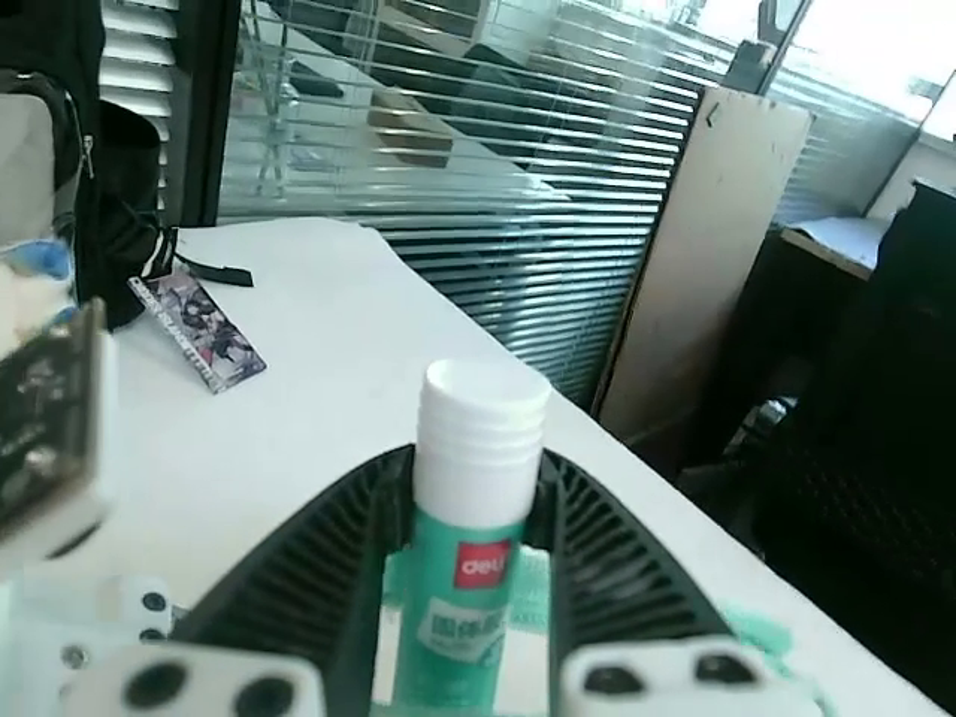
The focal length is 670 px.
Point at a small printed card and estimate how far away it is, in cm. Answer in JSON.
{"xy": [197, 329], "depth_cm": 47.8}
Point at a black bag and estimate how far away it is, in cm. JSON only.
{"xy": [127, 209], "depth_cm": 43.4}
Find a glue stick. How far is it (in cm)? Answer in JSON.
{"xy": [474, 493], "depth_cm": 12.1}
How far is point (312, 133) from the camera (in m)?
0.719
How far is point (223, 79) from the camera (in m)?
0.598
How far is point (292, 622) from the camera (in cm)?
8.8
